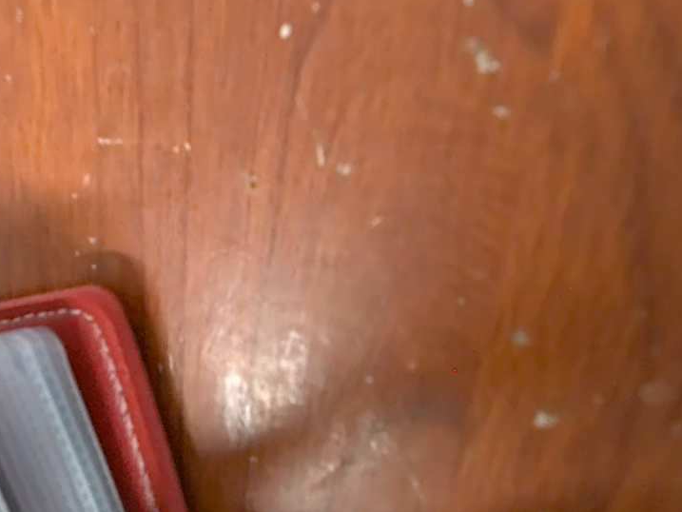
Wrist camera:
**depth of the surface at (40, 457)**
8.1 centimeters

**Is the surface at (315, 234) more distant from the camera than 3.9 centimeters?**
Yes

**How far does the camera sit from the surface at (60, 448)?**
8.2 centimeters

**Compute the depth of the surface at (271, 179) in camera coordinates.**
7.9 centimeters

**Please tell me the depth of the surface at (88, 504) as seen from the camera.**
8.4 centimeters

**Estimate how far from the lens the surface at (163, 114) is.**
8.2 centimeters

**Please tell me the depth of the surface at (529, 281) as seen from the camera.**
7.3 centimeters

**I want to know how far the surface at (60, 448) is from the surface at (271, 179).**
4.5 centimeters

